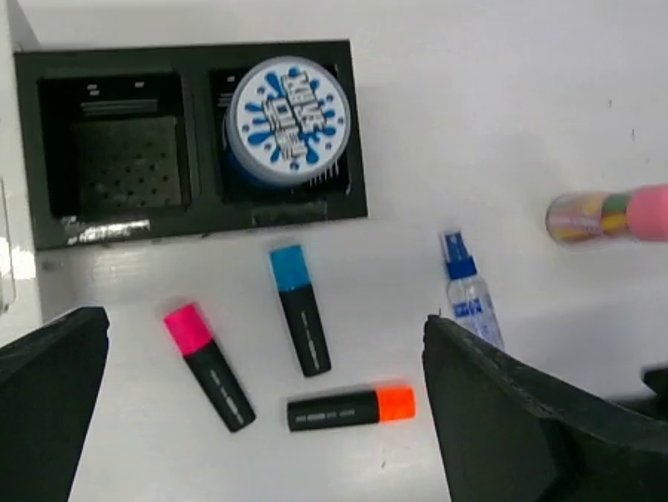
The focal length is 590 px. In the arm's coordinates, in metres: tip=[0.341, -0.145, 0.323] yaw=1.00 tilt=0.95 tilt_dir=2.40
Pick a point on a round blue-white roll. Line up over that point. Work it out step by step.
Round blue-white roll: pixel (290, 112)
Where the gripper would land: (186, 297)
Offset right in the picture ≈ 0.041 m
Offset up in the picture ≈ 0.099 m
Picture right, in the arm's axes = (cos(yaw), sin(yaw)) = (cos(1.00), sin(1.00)) = (0.540, 0.841)
Picture up, in the arm's axes = (-sin(yaw), cos(yaw)) = (-0.841, 0.540)
Move = offset right × picture right + offset up × picture up = 0.041 × (0.540, 0.841) + 0.099 × (-0.841, 0.540) = (-0.061, 0.088) m
Target = tip + move = (0.341, -0.145) + (-0.061, 0.088) = (0.280, -0.057) m
Length of the move = √((-0.061)² + 0.088²) = 0.107 m
Lined up before the move (within 0.02 m)? 0.107 ≥ 0.02, so no
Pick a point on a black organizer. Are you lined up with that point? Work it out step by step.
Black organizer: pixel (128, 161)
Where the gripper would land: (186, 297)
Offset right in the picture ≈ -0.045 m
Offset up in the picture ≈ 0.097 m
Picture right, in the arm's axes = (cos(yaw), sin(yaw)) = (cos(1.00), sin(1.00)) = (0.540, 0.841)
Picture up, in the arm's axes = (-sin(yaw), cos(yaw)) = (-0.841, 0.540)
Move = offset right × picture right + offset up × picture up = -0.045 × (0.540, 0.841) + 0.097 × (-0.841, 0.540) = (-0.106, 0.015) m
Target = tip + move = (0.341, -0.145) + (-0.106, 0.015) = (0.235, -0.130) m
Length of the move = √((-0.106)² + 0.015²) = 0.107 m
Lined up (within 0.02 m)? 0.107 ≥ 0.02, so no
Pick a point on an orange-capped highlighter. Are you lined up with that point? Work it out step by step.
Orange-capped highlighter: pixel (382, 403)
Where the gripper would land: (186, 297)
Offset right in the picture ≈ 0.156 m
Offset up in the picture ≈ -0.085 m
Picture right, in the arm's axes = (cos(yaw), sin(yaw)) = (cos(1.00), sin(1.00)) = (0.540, 0.841)
Picture up, in the arm's axes = (-sin(yaw), cos(yaw)) = (-0.841, 0.540)
Move = offset right × picture right + offset up × picture up = 0.156 × (0.540, 0.841) + (-0.085) × (-0.841, 0.540) = (0.156, 0.085) m
Target = tip + move = (0.341, -0.145) + (0.156, 0.085) = (0.497, -0.060) m
Length of the move = √(0.156² + 0.085²) = 0.178 m
Lined up (within 0.02 m)? 0.178 ≥ 0.02, so no
